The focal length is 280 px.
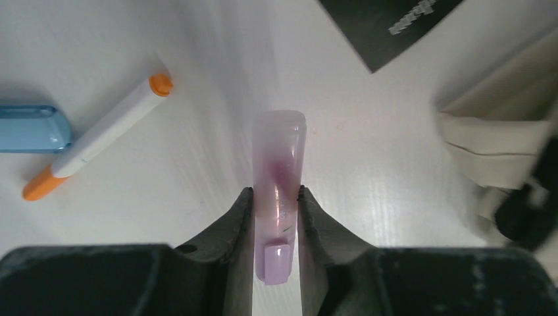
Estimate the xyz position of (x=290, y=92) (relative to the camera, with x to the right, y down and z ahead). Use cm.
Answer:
(0.6, -3.9, 16.5)

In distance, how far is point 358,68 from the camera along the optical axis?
16.1 cm

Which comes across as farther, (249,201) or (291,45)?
(291,45)

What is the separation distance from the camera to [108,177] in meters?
0.186

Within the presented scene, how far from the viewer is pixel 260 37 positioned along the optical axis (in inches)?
5.79

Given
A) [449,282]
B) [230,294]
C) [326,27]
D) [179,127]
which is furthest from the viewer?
[179,127]

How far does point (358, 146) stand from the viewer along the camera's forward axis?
0.621 ft

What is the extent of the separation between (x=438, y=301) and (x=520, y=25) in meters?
0.192

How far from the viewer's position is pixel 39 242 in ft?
0.694

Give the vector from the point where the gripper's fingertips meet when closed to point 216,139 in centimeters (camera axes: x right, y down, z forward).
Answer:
(-3.8, -3.0, 2.8)

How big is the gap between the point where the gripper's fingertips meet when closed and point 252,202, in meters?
0.027

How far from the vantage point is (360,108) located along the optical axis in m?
0.174

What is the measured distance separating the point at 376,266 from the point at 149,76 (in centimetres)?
15.4

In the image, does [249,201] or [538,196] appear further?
[538,196]

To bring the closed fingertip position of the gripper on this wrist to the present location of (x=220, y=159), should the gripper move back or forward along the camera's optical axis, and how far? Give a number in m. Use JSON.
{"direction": "forward", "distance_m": 0.036}

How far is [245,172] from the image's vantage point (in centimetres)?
19.3

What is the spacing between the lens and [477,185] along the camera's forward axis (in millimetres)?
218

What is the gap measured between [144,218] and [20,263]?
19.0cm

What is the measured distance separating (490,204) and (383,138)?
104mm

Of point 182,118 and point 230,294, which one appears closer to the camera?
point 230,294

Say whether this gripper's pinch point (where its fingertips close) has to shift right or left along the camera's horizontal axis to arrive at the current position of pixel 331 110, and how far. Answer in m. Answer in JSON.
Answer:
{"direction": "right", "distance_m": 0.033}

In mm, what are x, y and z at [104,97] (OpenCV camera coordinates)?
(-98, -34, 157)

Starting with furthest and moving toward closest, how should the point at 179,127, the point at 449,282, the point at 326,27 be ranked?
the point at 179,127
the point at 326,27
the point at 449,282

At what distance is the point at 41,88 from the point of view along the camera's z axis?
0.152 meters

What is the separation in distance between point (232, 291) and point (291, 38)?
0.413 ft

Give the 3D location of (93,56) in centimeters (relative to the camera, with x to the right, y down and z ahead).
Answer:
(-9.7, -5.3, 14.5)

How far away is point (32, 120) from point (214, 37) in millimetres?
106
